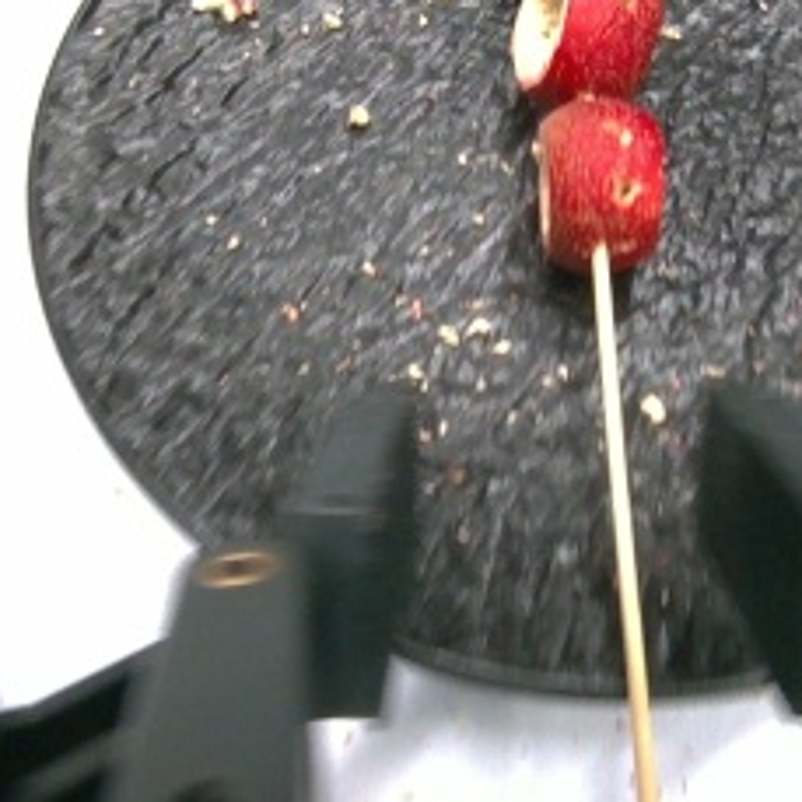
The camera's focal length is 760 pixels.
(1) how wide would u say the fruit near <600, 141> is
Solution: 20 mm
